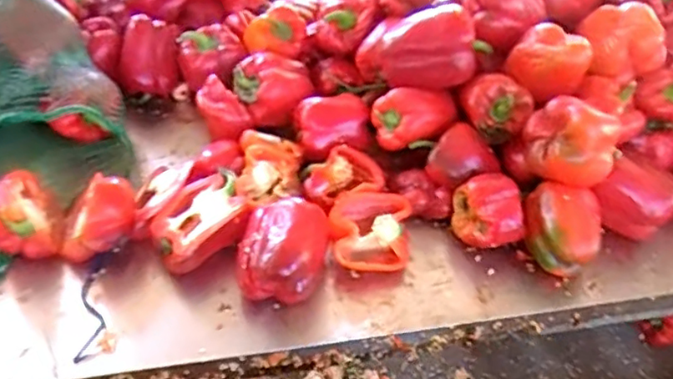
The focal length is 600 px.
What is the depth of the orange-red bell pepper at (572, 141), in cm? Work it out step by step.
Opposite edges: (522, 132), (622, 132)
Real size ~ 11.4 cm
Apparent size = 622 - 522 = 100 px
Depth = focal length * real size / apparent size = 600 * 11.4 / 100 = 68.4 cm
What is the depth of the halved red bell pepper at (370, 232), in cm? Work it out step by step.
Opposite edges: (328, 215), (410, 214)
Real size ~ 9.6 cm
Apparent size = sqrt((410 - 328)**2 + (215 - 214)**2) = 82 px
Depth = focal length * real size / apparent size = 600 * 9.6 / 82 = 70.2 cm
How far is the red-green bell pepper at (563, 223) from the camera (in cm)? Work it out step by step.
Opposite edges: (561, 183), (561, 277)
Real size ~ 10.7 cm
Apparent size = 277 - 183 = 94 px
Depth = focal length * real size / apparent size = 600 * 10.7 / 94 = 68.3 cm
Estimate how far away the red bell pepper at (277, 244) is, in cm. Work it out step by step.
Opposite edges: (285, 197), (285, 304)
Real size ~ 11.7 cm
Apparent size = 304 - 197 = 107 px
Depth = focal length * real size / apparent size = 600 * 11.7 / 107 = 65.6 cm
